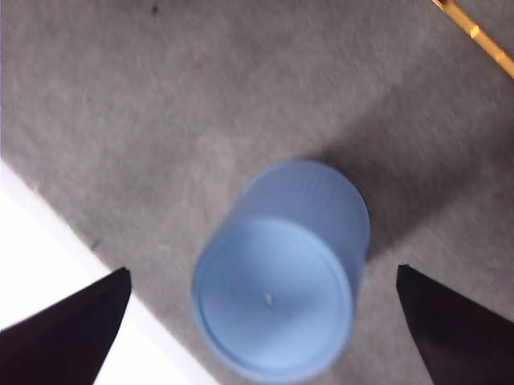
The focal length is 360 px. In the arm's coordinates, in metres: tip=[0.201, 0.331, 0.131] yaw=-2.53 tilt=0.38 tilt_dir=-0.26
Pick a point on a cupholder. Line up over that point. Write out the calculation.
Cupholder: pixel (277, 289)
Going straight down, the gripper lands at: (266, 278)
Error right in the image ≈ 0.004 m
Error up in the image ≈ -0.001 m
Image right, in the arm's axes = (cos(yaw), sin(yaw)) = (cos(-2.53), sin(-2.53)) = (-0.819, -0.574)
Image up, in the arm's axes = (-sin(yaw), cos(yaw)) = (0.574, -0.819)
Move = error right × image right + error up × image up = 0.004 × (-0.819, -0.574) + (-0.001) × (0.574, -0.819) = (-0.004, -0.001) m
Target = tip + move = (0.201, 0.331) + (-0.004, -0.001) = (0.197, 0.330) m
Distance to move = √((-0.004)² + (-0.001)²) = 0.004 m
Lined up before the move (within 0.02 m)? 0.004 < 0.02, so yes
